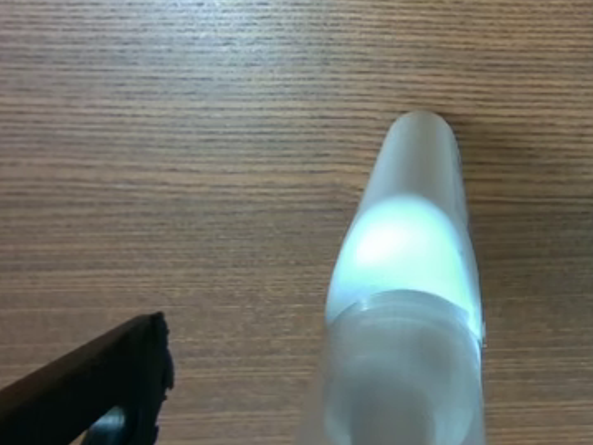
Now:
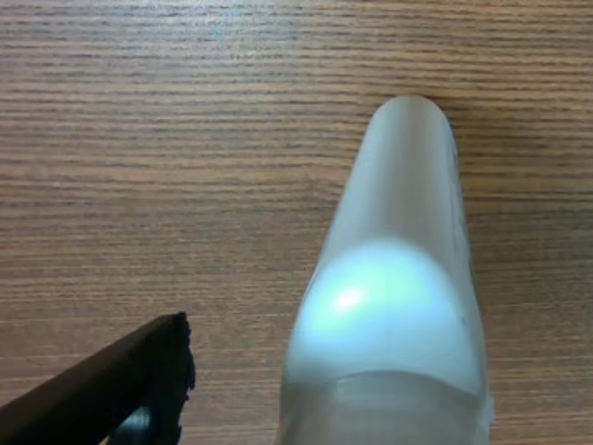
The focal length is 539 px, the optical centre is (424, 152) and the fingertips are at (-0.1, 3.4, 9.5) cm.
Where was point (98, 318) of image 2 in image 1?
[146, 307]
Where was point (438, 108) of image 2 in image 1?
[445, 122]
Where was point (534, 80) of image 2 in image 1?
[525, 99]
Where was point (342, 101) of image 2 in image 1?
[364, 117]
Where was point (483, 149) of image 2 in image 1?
[483, 158]
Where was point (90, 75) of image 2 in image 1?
[154, 93]
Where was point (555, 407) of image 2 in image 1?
[550, 397]
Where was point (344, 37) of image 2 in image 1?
[367, 63]
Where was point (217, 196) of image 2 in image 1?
[255, 197]
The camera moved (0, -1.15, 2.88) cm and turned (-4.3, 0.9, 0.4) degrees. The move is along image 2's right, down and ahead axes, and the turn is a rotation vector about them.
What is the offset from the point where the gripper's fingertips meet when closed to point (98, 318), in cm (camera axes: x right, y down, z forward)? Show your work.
In image 1: (146, 307)
Lens distortion: small
Corrected for the turn = (146, 307) rotated by (4.3, -0.9, -0.4) degrees = (141, 267)
Shift in y = 267 - 318 = -51 px
Pixels from centre = 267 - 152 = 115 px
Depth = (focal length * move down - pixels from centre * move ahead) / shift = (539 * (-1.15) - 115 * 2.88) / (-51) = (-619.85 - 331.2) / (-51) = -951.05 / (-51) = 18.6 cm
Right of the camera ~ -11.4 cm
Down from the camera ~ 5.8 cm
From the fingertips = (right, down, depth) - fingertips = (-11.4, 5.8, 18.6) - (-0.1, 3.4, 9.5) = (-11.3, 2.4, 9.1) cm
Between the fingers? no
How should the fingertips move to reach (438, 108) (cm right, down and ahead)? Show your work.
In image 1: (445, 122)
Lens distortion: small
Corrected for the turn = (445, 122) rotated by (4.3, -0.9, -0.4) degrees = (436, 81)
Shift in y = 81 - 108 = -27 px
Pixels from centre = 81 - 152 = -71 px
Depth = (focal length * move down - pixels from centre * move ahead) / shift = (539 * (-1.15) - (-71) * 2.88) / (-27) = (-619.85 - (-204.48)) / (-27) = -415.37 / (-27) = 15.4 cm
Right of the camera = (x - centre x) * depth / focal length = (438 - 424) * 15.4 / 539 = 0.4 cm
Down from the camera = (y - centre y) * depth / focal length = (108 - 152) * 15.4 / 539 = -1.3 cm
From the fingertips = (right, down, depth) - fingertips = (0.4, -1.3, 15.4) - (-0.1, 3.4, 9.5) = (0.5, -4.7, 5.9) cm
Between the fingers? no
